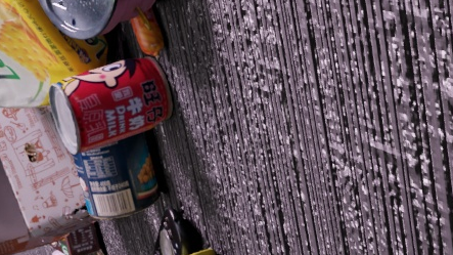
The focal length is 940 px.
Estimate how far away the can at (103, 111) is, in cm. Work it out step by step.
Endpoints: (54, 123), (169, 84)
True size ≈ 10.7 cm
Apparent size = √((169 - 54)² + (123 - 84)²) = 121 px
Distance = focal length · true size / apparent size = 940 · 10.7 / 121 = 83.1 cm
